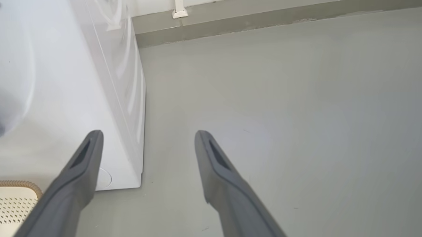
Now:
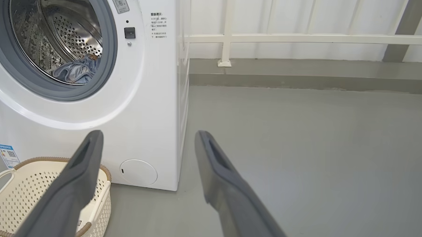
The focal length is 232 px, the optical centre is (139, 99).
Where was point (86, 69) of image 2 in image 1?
out of view
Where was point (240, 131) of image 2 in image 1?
[208, 90]
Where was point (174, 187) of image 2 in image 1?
[137, 183]
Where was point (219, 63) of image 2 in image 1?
[174, 15]
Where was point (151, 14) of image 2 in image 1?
out of view
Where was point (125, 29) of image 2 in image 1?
out of view
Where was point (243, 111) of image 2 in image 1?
[208, 66]
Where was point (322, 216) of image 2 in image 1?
[318, 178]
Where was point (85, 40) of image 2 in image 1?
out of view
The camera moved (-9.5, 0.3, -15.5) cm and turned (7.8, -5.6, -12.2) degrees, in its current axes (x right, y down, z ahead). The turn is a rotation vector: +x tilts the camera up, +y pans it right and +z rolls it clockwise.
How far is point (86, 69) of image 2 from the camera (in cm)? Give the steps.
Match in image 1: out of view, so can't triangulate
Depth by eye: about 65.6 cm
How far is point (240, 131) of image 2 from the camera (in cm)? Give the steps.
Match in image 1: (208, 90)
Lens distortion: small
Without the rotation = (208, 90) rotated by (-7.8, 5.6, 12.2) degrees = (231, 140)
Parallax in x = 231 - 240 = -9 px, too small to triangulate
Depth by eye: about 83.7 cm
